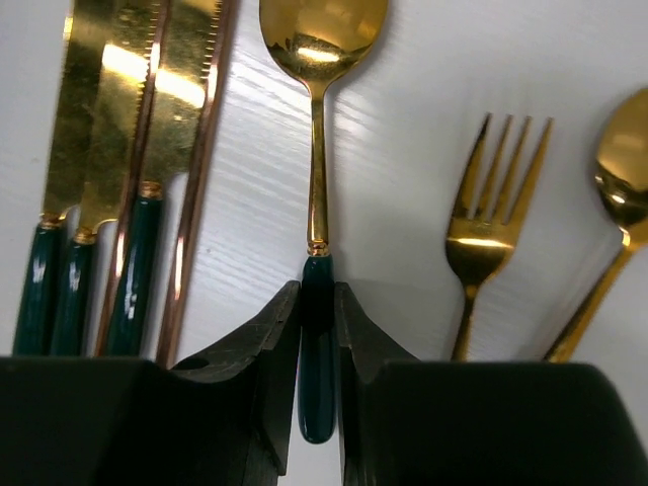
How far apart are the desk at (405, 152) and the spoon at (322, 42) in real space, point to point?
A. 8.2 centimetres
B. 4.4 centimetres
B
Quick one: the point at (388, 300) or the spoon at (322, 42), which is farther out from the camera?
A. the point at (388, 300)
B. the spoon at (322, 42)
A
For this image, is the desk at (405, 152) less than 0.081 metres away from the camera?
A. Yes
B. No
B
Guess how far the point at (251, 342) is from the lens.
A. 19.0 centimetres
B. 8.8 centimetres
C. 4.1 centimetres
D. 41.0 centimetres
B
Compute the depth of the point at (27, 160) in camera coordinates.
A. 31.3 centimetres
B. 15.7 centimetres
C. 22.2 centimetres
B
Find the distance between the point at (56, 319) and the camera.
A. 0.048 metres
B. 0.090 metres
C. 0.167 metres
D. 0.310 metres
C
